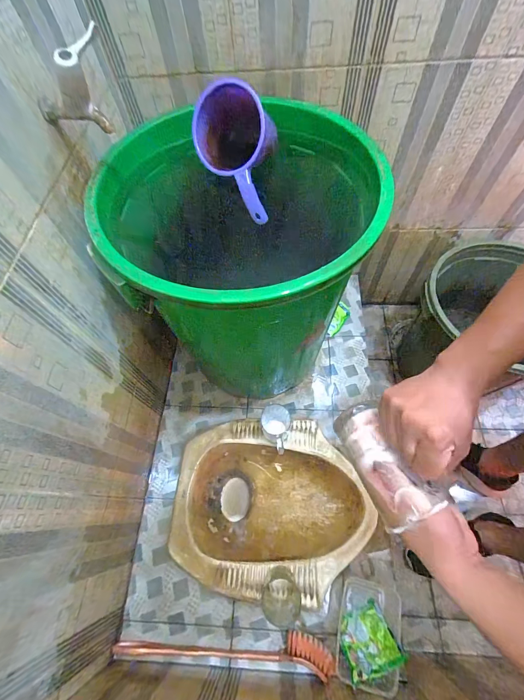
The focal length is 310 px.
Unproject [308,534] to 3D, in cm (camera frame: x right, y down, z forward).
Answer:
(11.7, 46.5, 78.0)

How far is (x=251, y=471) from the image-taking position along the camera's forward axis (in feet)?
2.921

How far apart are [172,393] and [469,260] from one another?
3.241ft

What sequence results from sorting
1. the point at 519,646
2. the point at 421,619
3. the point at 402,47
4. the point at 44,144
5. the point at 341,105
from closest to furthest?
the point at 519,646 → the point at 44,144 → the point at 402,47 → the point at 341,105 → the point at 421,619

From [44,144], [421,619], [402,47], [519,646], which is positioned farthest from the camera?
[421,619]

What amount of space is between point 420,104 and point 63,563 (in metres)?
1.112

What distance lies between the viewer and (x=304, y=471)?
85.6 centimetres

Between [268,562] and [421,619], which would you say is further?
[421,619]

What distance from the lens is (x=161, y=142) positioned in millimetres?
583

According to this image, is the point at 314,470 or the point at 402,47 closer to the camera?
the point at 402,47

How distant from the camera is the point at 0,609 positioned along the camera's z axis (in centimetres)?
40.2

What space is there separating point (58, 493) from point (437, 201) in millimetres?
1084

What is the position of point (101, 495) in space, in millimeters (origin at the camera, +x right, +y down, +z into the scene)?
(-321, 291, 618)

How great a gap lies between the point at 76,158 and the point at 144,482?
0.729 meters

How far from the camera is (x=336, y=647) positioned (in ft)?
2.108

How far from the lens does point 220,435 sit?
83.4cm

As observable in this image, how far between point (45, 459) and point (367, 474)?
0.464 m

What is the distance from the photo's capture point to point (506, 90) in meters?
0.619

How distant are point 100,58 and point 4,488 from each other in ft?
2.455

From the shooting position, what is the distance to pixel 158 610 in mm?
701

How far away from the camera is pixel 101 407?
1.985 ft

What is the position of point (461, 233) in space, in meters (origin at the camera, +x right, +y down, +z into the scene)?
(0.602, -0.352, 0.929)

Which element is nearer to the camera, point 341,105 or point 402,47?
point 402,47
